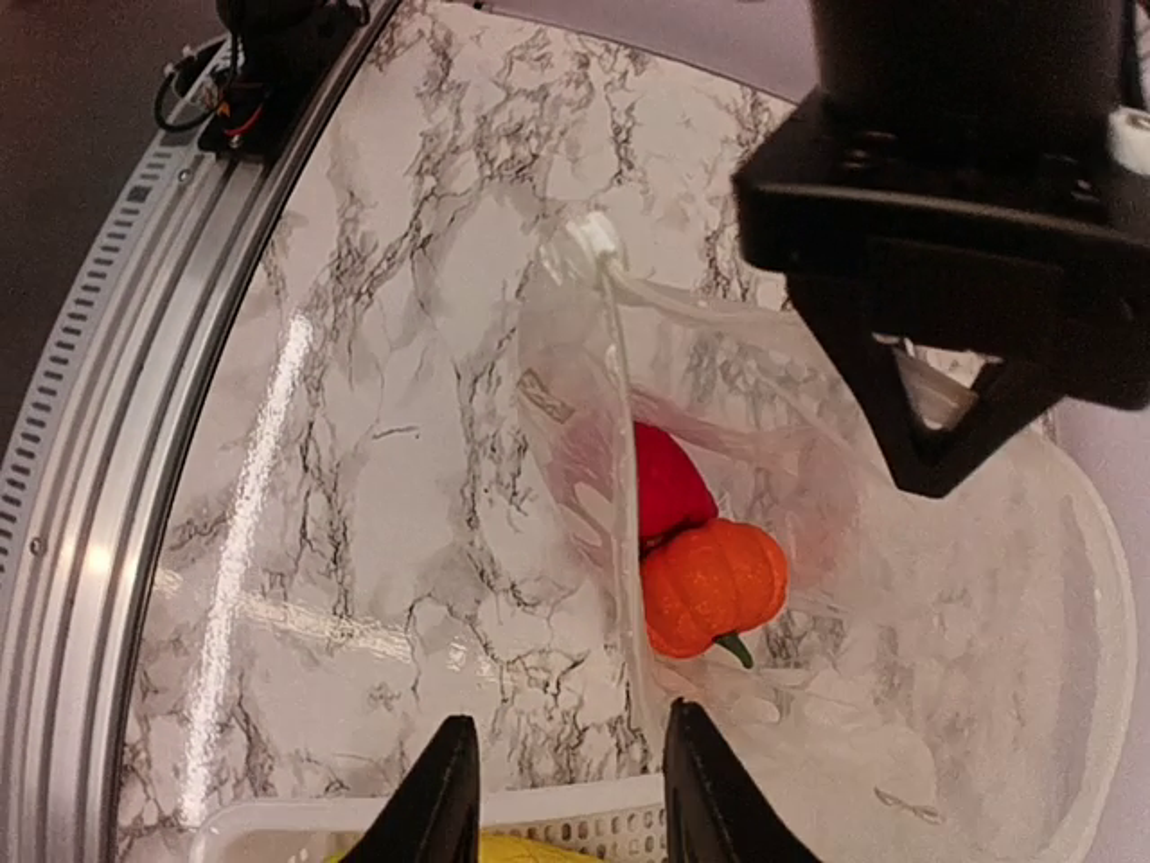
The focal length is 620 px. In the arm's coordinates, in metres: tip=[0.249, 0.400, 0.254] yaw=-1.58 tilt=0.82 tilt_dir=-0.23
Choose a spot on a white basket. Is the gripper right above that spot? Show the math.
White basket: pixel (629, 826)
Where the gripper would land: (462, 670)
Offset right in the image ~ 0.093 m
Offset up in the image ~ -0.095 m
Image right, in the arm's axes = (cos(yaw), sin(yaw)) = (cos(-1.58), sin(-1.58)) = (-0.009, -1.000)
Image up, in the arm's axes = (-sin(yaw), cos(yaw)) = (1.000, -0.009)
Move = offset right * image right + offset up * image up = 0.093 * (-0.009, -1.000) + (-0.095) * (1.000, -0.009) = (-0.096, -0.092) m
Target = tip + move = (0.249, 0.400) + (-0.096, -0.092) = (0.153, 0.308) m
Distance to move = sqrt((-0.096)**2 + (-0.092)**2) = 0.133 m
Lined up (within 0.02 m)? 0.133 >= 0.02, so no
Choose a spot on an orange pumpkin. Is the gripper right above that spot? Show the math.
Orange pumpkin: pixel (716, 579)
Where the gripper would land: (462, 670)
Offset right in the image ~ 0.109 m
Offset up in the image ~ 0.043 m
Image right, in the arm's axes = (cos(yaw), sin(yaw)) = (cos(-1.58), sin(-1.58)) = (-0.009, -1.000)
Image up, in the arm's axes = (-sin(yaw), cos(yaw)) = (1.000, -0.009)
Move = offset right * image right + offset up * image up = 0.109 * (-0.009, -1.000) + 0.043 * (1.000, -0.009) = (0.042, -0.109) m
Target = tip + move = (0.249, 0.400) + (0.042, -0.109) = (0.291, 0.291) m
Distance to move = sqrt(0.042**2 + (-0.109)**2) = 0.117 m
Lined up (within 0.02 m)? 0.117 >= 0.02, so no
